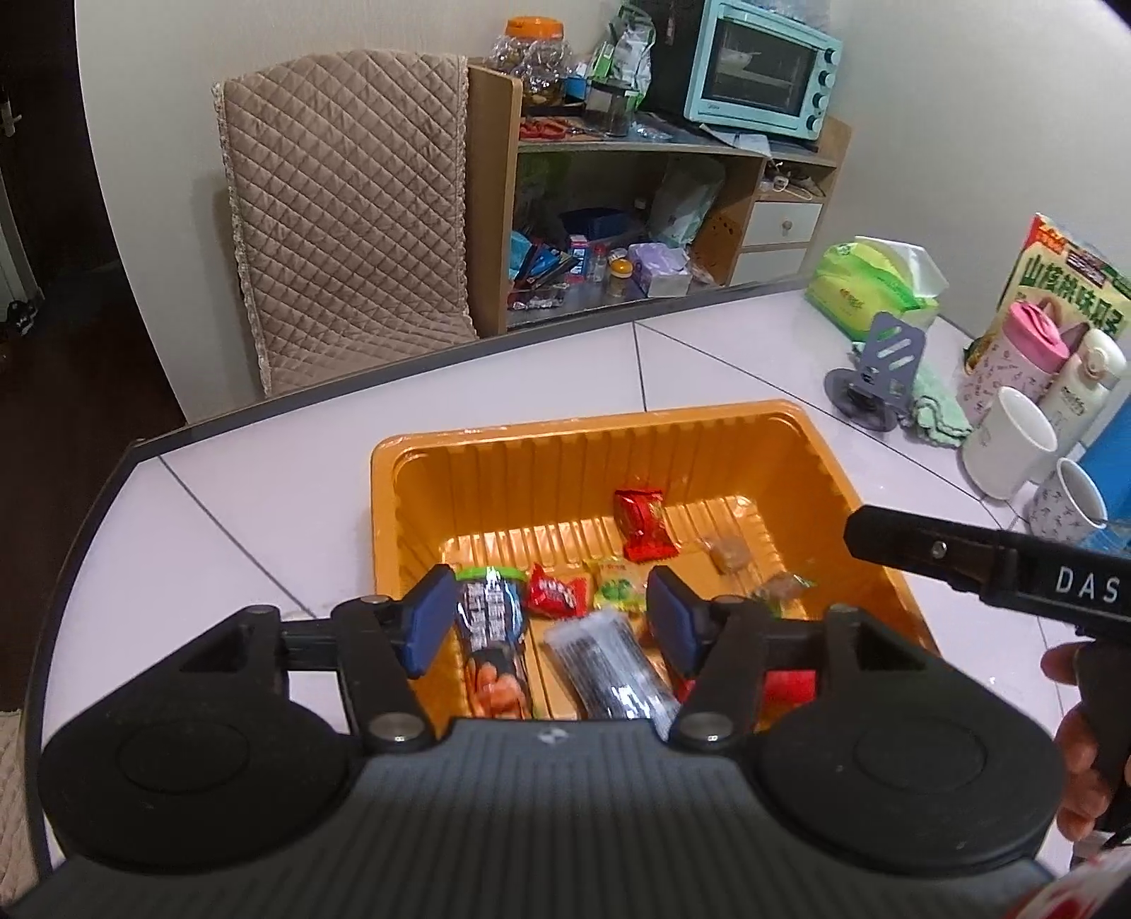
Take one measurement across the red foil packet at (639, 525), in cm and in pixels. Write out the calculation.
True size: about 2.8 cm
Edges: (620, 529), (663, 520)
Size in pixels = sqrt((663 - 620)^2 + (529 - 520)^2) = 44 px
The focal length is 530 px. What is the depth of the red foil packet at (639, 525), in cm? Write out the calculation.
Depth = focal length * true size / size in pixels = 530 * 2.8 / 44 = 33.7 cm
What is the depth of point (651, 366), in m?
0.454
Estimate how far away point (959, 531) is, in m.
0.141
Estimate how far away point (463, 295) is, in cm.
102.3
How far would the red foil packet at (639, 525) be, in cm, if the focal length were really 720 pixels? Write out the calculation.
Depth = focal length * true size / size in pixels = 720 * 2.8 / 44 = 45.8 cm
